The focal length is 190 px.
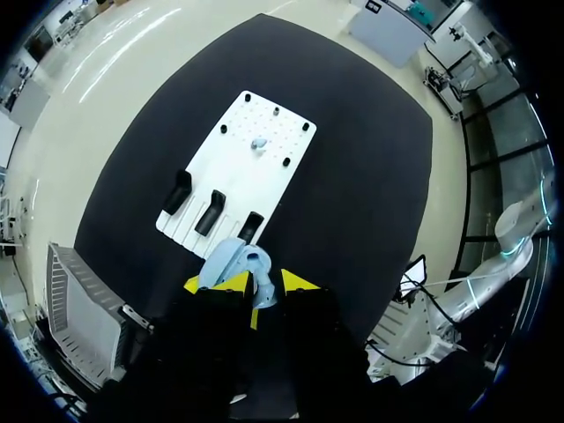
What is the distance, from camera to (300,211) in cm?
29.7

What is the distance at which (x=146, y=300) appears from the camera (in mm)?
244

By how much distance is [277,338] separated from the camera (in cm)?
26.3

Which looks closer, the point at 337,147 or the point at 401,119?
the point at 337,147

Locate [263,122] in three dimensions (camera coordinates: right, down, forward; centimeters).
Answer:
(-1.4, -14.8, 30.8)

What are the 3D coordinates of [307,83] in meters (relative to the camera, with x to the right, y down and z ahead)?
(0.078, -0.267, 0.338)

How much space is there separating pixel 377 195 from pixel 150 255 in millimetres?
426

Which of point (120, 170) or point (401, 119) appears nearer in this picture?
point (120, 170)

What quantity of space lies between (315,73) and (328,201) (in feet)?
0.996

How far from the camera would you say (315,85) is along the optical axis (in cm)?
33.9

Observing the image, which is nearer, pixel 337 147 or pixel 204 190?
pixel 204 190

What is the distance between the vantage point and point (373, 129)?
342 mm

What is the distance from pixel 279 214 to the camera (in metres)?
0.292

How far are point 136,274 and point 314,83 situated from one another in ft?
1.711

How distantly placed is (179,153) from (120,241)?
7.72 inches

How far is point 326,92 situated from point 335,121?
0.080 metres

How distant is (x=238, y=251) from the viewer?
11.7cm

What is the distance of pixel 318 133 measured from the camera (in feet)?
1.054

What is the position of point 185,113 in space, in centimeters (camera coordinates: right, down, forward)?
(-16.3, -17.6, 29.7)

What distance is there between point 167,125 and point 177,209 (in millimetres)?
170

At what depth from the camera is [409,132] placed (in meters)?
0.360

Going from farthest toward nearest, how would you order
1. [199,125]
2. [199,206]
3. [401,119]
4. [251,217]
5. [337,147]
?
[401,119], [337,147], [199,125], [199,206], [251,217]

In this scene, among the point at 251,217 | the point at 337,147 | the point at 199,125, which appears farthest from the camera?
the point at 337,147
